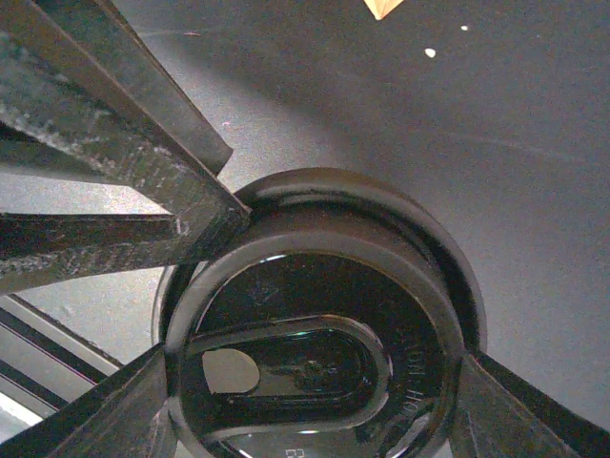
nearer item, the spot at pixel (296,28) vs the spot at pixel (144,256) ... the spot at pixel (144,256)
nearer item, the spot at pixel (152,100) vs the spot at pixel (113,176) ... the spot at pixel (113,176)
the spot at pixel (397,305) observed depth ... 79 mm
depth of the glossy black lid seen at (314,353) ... 87 mm
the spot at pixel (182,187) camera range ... 71 mm
